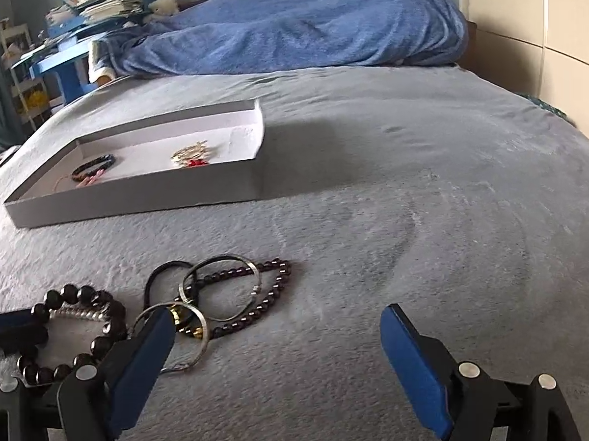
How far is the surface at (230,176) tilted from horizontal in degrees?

88°.

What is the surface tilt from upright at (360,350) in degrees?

90°.

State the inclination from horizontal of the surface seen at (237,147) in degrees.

3°.

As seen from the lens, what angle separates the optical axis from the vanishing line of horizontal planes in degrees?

37°.

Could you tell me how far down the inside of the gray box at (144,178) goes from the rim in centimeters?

3 centimeters.

